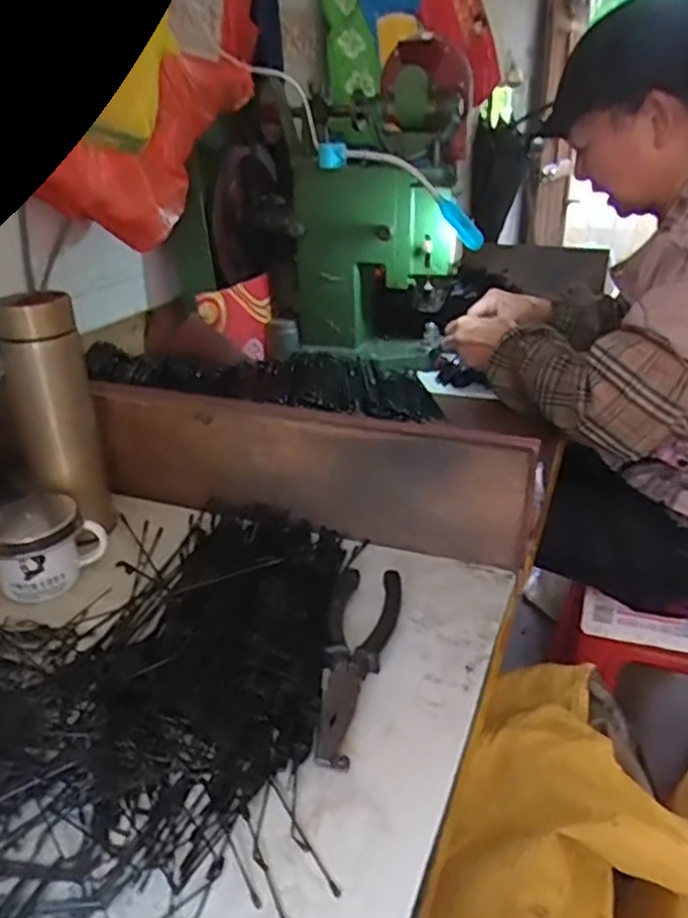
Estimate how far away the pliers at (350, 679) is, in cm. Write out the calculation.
Edge pixels: (385, 572), (345, 771)
True size across the line of sight: about 14.3 cm
Size in the image = sqrt((385 - 345)^2 + (771 - 572)^2) = 203 px
Focal length: about 700 px
Depth = focal length * true size / size in the image = 700 * 14.3 / 203 = 49.3 cm
